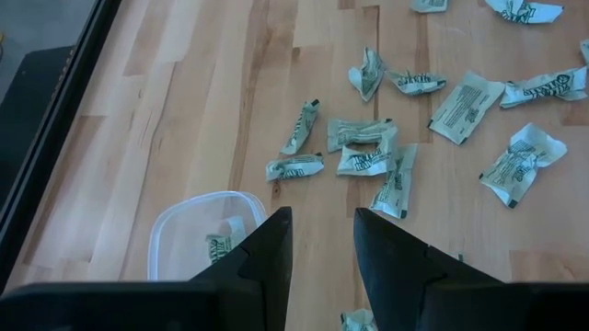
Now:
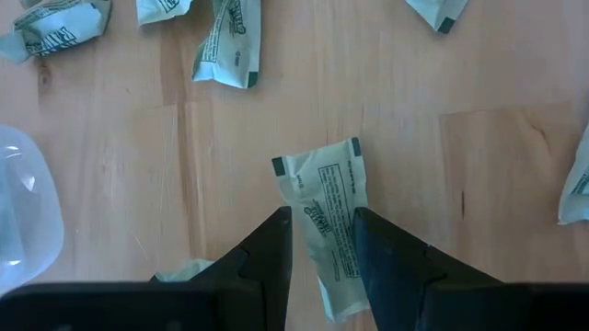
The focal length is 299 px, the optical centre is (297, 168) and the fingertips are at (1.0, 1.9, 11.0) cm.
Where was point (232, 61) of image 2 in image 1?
[394, 203]
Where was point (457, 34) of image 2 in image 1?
[519, 209]
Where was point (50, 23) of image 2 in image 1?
[294, 166]
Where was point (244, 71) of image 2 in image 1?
[399, 209]
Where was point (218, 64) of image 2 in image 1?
[387, 204]
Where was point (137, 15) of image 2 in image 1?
[337, 168]
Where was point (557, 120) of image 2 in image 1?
[580, 266]
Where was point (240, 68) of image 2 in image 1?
[398, 207]
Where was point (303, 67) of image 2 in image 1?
[431, 212]
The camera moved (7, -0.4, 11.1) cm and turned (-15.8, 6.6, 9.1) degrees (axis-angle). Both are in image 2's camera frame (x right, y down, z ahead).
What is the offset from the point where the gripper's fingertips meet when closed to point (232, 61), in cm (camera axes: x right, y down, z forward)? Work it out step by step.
In image 1: (394, 203)
Lens distortion: small
With the camera's turn undone = (394, 203) rotated by (15.8, -6.6, -9.1) degrees = (356, 108)
Parallax in x = 356 - 232 = 124 px
Pixels from centre = 356 - 297 = 59 px
Depth = (focal length * move right - pixels from centre * move ahead) / parallax = (299 * 7 - 59 * 11.1) / 124 = (2093 - 654.9) / 124 = 1438.1 / 124 = 11.6 cm
Right of the camera = (x - centre x) * depth / focal length = (232 - 297) * 11.6 / 299 = -2.5 cm
Down from the camera = (y - centre y) * depth / focal length = (61 - 168) * 11.6 / 299 = -4.2 cm
From the fingertips = (right, down, depth) - fingertips = (-2.5, -4.2, 11.6) - (1.0, 1.9, 11.0) = (-3.5, -6.1, 0.6) cm
Between the fingers? no
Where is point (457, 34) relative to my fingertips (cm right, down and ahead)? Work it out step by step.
In image 1: (519, 209)
Lens distortion: small
With the camera's turn undone = (519, 209) rotated by (15.8, -6.6, -9.1) degrees = (470, 95)
Parallax in y = 95 - 34 = 61 px
Pixels from centre = 95 - 168 = -73 px
Depth = (focal length * move down - pixels from centre * move ahead) / parallax = (299 * (-0.4) - (-73) * 11.1) / 61 = (-119.6 - (-810.3)) / 61 = 690.7 / 61 = 11.3 cm
Right of the camera ~ 6.2 cm
Down from the camera ~ -5.1 cm
From the fingertips = (right, down, depth) - fingertips = (6.2, -5.1, 11.3) - (1.0, 1.9, 11.0) = (5.2, -7.0, 0.3) cm
Between the fingers? no
